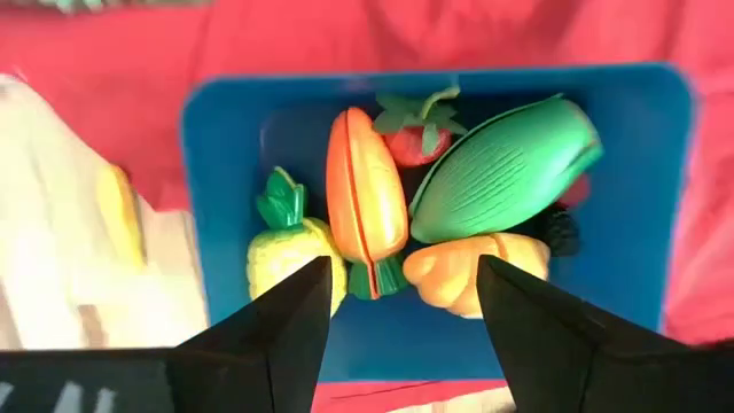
Input: Are my finger tips less than 0.072 m off from the blue tupperware?
Output: no
Input: What is the lateral distance, with direction, from the gripper tips to the red toy strawberry? Reply in plain English.
Output: Compared with the fingertips, the red toy strawberry sits off to the side by 0.008 m to the right.
Input: To get the tool pointing straight at the red cloth at column 116, row 63, which way do I go and by how much? Reply in plain English.
Output: In the wrist camera view, aligning the jaws with the red cloth at column 116, row 63 takes a move of 0.141 m to the left and 0.058 m up.
Input: How far left or right should I steer the arm to line up with the yellow pineapple at column 296, row 240? Reply in plain English.
Output: The TCP must translate sideways to align with the yellow pineapple at column 296, row 240, by 0.047 m to the left.
